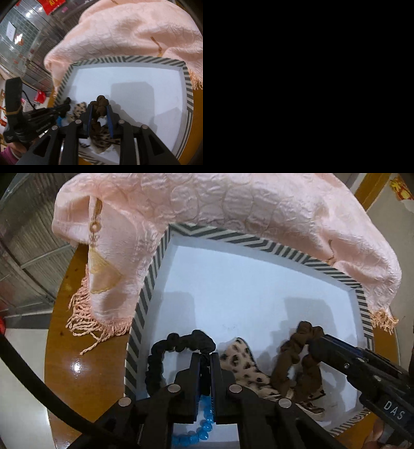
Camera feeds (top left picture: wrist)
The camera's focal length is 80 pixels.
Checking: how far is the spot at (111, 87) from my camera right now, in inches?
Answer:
7.0 in
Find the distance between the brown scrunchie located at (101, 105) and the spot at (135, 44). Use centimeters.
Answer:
14.7 cm
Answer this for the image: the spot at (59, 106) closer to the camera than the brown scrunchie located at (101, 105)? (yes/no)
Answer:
No
